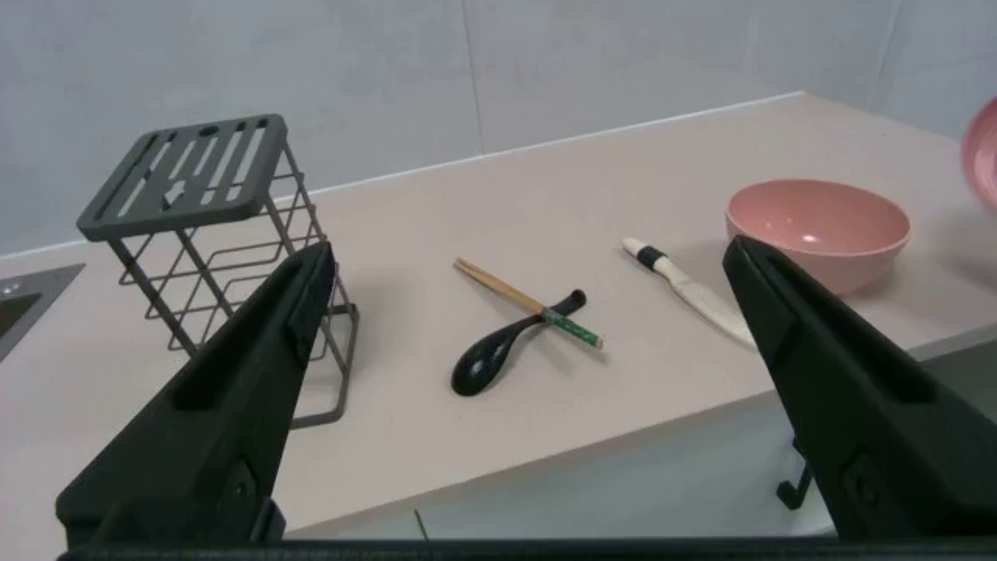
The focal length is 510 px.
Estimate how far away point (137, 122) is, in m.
0.720
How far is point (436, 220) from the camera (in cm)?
70.5
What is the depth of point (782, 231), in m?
0.524
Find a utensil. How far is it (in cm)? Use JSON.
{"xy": [835, 226], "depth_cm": 50.4}
